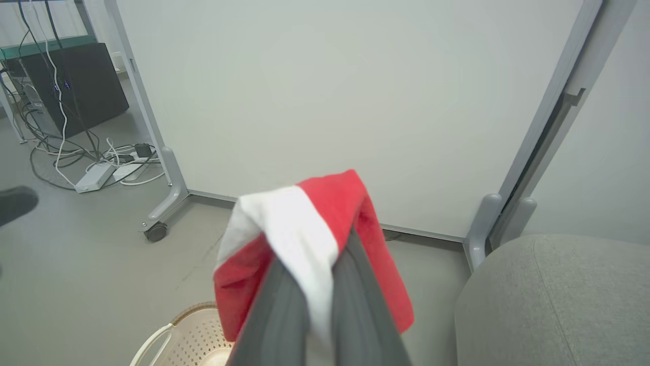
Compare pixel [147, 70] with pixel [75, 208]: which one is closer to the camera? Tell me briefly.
Going with pixel [147, 70].
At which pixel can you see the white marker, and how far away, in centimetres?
I can't spot any white marker.
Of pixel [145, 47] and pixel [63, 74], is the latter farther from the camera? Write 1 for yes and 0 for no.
1
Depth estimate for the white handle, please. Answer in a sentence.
I'd say 38 centimetres.
